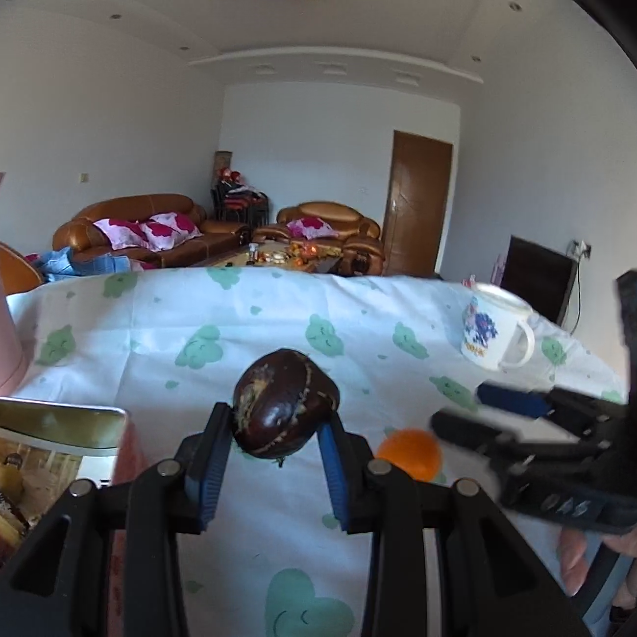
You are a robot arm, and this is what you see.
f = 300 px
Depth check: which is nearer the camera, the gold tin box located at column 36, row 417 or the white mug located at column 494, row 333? The gold tin box.
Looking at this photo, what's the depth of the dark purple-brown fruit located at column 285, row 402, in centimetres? 9.8 cm.
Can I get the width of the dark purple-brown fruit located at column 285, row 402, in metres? 0.041 m.
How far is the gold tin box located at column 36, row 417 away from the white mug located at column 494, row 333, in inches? 18.8 in.
